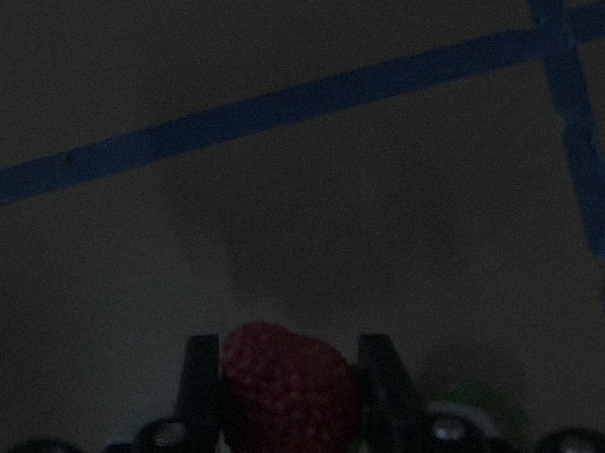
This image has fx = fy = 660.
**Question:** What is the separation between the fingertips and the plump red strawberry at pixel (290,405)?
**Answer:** 0.7 inches

